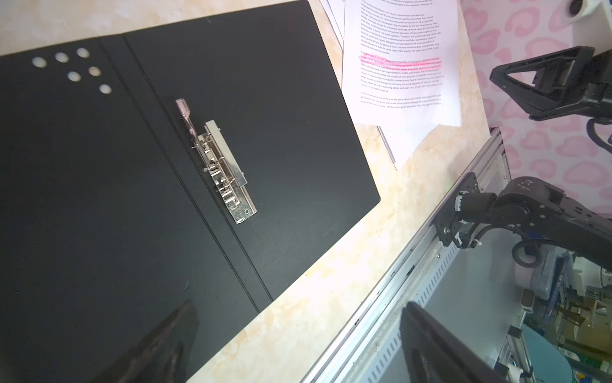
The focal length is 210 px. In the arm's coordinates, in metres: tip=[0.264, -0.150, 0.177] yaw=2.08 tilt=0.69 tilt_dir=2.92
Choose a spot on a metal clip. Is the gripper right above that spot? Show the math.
Metal clip: pixel (211, 146)
Going straight down, the gripper lands at: (222, 243)
Gap right in the picture ≈ -0.015 m
Gap up in the picture ≈ 0.099 m
Picture right, in the arm's axes = (cos(yaw), sin(yaw)) = (cos(2.08), sin(2.08)) = (-0.487, 0.873)
Picture up, in the arm's axes = (-sin(yaw), cos(yaw)) = (-0.873, -0.487)
Move = gap right × picture right + gap up × picture up = -0.015 × (-0.487, 0.873) + 0.099 × (-0.873, -0.487) = (-0.079, -0.061) m
Goal = tip + move = (0.264, -0.150) + (-0.079, -0.061) = (0.185, -0.211) m
Distance to move = √((-0.079)² + (-0.061)²) = 0.100 m
Lined up (within 0.02 m)? 0.100 ≥ 0.02, so no
